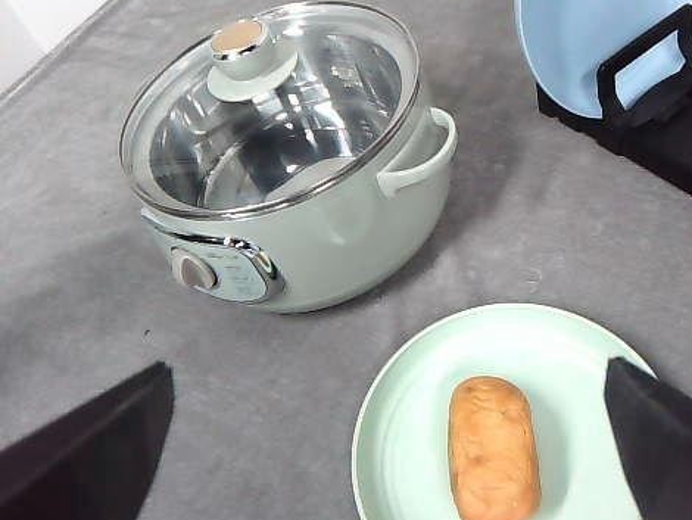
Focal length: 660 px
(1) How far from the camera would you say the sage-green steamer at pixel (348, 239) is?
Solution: It's 462 millimeters away.
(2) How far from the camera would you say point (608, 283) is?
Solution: It's 482 millimeters away.
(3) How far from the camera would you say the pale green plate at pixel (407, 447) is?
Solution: It's 448 millimeters away.
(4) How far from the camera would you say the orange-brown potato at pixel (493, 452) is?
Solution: It's 381 millimeters away.
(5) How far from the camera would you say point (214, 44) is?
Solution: It's 465 millimeters away.
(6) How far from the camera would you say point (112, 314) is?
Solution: It's 610 millimeters away.
